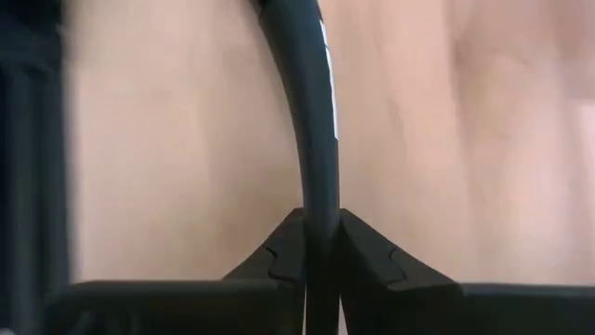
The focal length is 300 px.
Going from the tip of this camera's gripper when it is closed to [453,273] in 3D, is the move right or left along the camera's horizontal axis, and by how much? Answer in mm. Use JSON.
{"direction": "right", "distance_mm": 49}

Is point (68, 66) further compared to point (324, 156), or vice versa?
point (68, 66)

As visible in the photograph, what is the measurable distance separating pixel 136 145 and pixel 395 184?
0.098 meters

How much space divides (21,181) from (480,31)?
18.4cm

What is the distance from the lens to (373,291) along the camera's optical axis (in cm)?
6.5

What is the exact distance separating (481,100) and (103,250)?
154 mm

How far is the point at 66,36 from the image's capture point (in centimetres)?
11.3

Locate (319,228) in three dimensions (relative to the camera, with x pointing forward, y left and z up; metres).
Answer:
(0.086, -0.007, -0.017)

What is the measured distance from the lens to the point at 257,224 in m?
0.111

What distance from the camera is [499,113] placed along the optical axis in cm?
11.9

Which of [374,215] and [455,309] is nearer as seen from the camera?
[455,309]

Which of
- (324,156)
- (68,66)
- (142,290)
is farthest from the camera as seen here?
(68,66)

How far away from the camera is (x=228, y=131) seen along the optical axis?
11.3 centimetres

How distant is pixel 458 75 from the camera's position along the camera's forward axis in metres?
0.120

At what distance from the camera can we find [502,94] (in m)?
0.120

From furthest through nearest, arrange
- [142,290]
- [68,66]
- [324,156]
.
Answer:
1. [68,66]
2. [324,156]
3. [142,290]

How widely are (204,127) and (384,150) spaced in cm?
6.9

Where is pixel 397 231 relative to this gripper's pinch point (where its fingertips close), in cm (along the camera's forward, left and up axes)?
(0.5, -2.8, -0.5)

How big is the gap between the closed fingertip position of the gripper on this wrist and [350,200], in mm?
13

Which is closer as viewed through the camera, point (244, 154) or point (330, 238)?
point (330, 238)

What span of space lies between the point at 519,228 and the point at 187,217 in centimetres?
12.7

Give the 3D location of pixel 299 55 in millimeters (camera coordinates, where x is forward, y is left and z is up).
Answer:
(90, -1, 34)

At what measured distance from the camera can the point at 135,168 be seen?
0.110 m

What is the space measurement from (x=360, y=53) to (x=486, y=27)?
5.4cm

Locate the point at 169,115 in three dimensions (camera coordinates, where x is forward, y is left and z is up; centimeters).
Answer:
(11.3, 4.7, 2.0)

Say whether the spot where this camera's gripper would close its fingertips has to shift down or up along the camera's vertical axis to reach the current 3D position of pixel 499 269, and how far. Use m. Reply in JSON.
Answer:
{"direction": "down", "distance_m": 0.020}

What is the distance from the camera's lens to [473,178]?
4.60 inches
